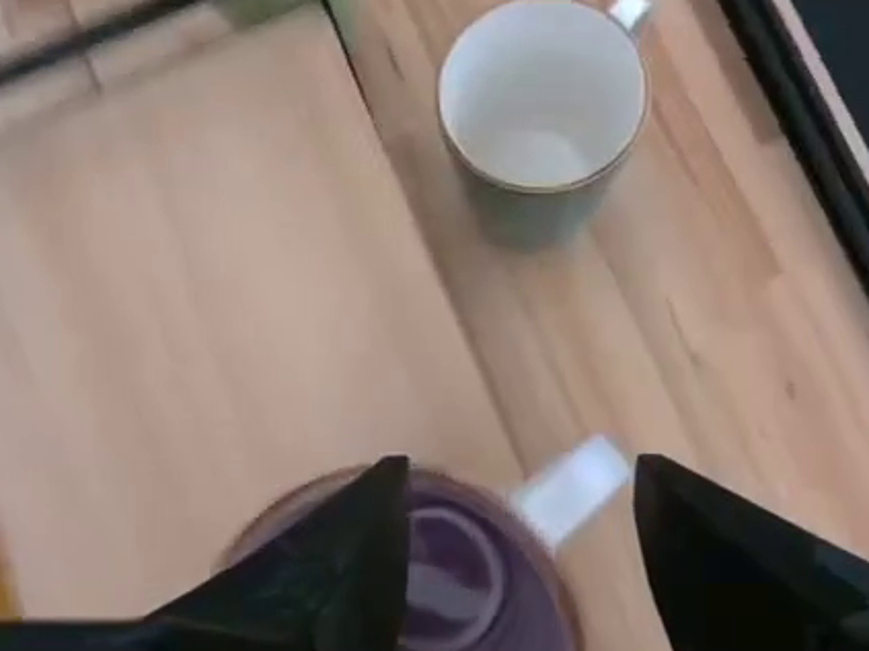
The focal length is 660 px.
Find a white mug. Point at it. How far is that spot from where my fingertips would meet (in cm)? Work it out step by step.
Where the fingertips would meet: pixel (529, 476), depth ≈ 10.9 cm
White mug: pixel (543, 95), depth ≈ 29.5 cm
Forward = object depth - fingertip depth = 29.5 - 10.9 = 18.6 cm
Right of the fingertips ≈ 2.4 cm
Down from the fingertips ≈ -13.8 cm
Distance = √(forward² + right² + down²) = √(18.6² + 2.4² + (-13.8)²) = 23.3 cm
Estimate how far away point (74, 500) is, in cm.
25.1
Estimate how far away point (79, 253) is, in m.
0.262
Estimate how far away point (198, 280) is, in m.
0.258
